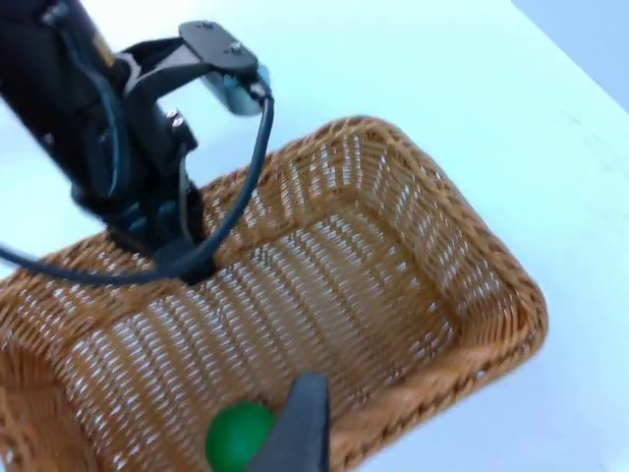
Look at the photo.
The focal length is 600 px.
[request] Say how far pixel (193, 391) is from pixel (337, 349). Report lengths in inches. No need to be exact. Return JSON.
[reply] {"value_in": 5}
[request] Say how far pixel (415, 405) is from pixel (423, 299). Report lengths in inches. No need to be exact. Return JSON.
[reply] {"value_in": 7}
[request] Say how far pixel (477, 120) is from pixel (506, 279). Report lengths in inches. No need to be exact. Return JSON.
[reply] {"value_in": 10}
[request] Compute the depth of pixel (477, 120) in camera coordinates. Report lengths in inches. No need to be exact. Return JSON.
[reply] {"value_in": 24}
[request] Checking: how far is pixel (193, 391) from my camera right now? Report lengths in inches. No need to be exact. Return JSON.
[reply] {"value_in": 19}
